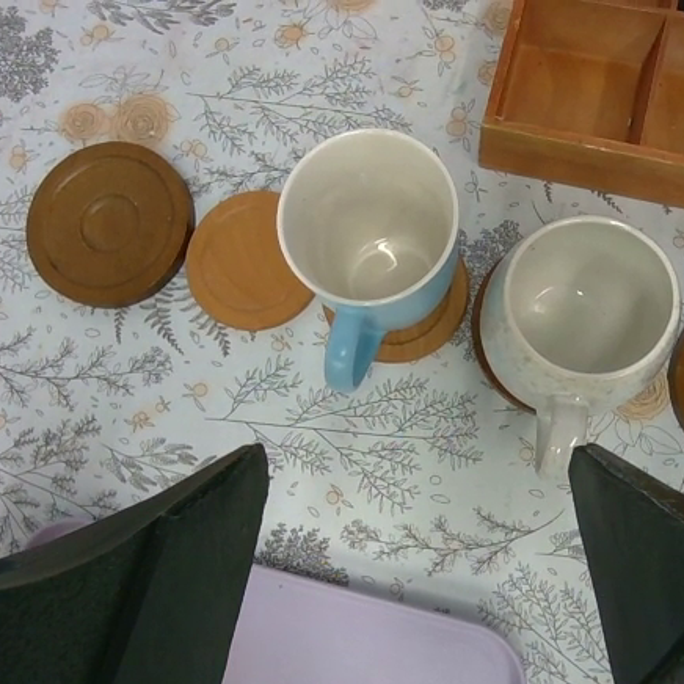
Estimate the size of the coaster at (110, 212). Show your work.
True span ≈ 10.9 cm
Edges: (109, 143), (109, 306)
Span in pixels = 306 - 143 = 163 px
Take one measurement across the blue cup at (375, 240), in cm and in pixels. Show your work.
True span ≈ 9.3 cm
Edges: (339, 135), (405, 326)
Span in pixels = √((405 - 339)² + (326 - 135)²) = 202 px
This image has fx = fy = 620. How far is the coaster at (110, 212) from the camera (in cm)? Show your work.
Depth = focal length × true span / span in pixels = 620 × 10.9 / 163 = 41.5 cm
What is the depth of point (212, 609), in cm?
11.1
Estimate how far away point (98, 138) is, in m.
0.410
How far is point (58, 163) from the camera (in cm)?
39.6
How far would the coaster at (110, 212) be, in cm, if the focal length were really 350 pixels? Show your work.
Depth = focal length × true span / span in pixels = 350 × 10.9 / 163 = 23.4 cm
